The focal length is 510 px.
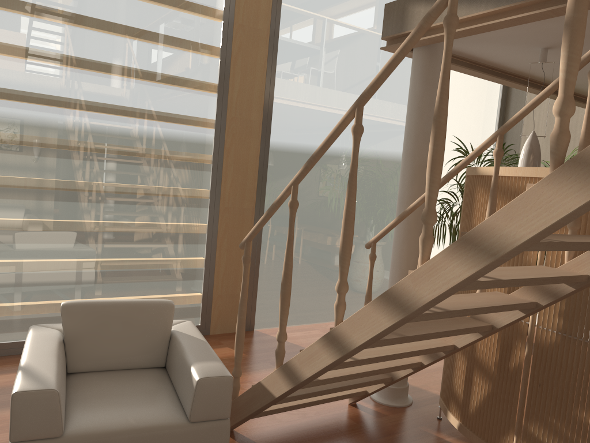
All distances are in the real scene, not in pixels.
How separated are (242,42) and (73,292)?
8.24 ft

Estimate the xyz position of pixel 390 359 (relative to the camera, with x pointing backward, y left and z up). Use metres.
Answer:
(-2.47, -0.46, -0.66)

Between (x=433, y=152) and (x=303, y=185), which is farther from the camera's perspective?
(x=303, y=185)

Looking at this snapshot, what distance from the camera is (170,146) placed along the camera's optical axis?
13.9 ft

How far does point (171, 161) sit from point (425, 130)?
209 cm

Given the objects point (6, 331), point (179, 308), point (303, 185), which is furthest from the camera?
point (303, 185)

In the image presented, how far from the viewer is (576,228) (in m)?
2.23

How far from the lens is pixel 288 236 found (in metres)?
2.44

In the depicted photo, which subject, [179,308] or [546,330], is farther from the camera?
[179,308]

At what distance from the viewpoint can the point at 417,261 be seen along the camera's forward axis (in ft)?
11.3

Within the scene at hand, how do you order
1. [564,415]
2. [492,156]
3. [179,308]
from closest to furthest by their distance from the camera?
[564,415], [179,308], [492,156]

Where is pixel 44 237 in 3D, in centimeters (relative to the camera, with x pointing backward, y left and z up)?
(-379, 186, -12)

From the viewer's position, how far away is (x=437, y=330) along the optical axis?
234 centimetres

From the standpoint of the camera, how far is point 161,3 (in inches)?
159

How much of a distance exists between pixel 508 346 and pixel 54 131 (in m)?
3.34

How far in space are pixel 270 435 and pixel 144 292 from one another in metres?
1.84

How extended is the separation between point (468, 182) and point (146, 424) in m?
2.25

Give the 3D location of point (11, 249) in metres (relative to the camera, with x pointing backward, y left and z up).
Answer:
(-3.68, 2.04, -0.20)

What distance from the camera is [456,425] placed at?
302 centimetres

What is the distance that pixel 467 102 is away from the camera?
6192mm

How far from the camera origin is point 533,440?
2521 mm

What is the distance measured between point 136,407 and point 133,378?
0.33 metres
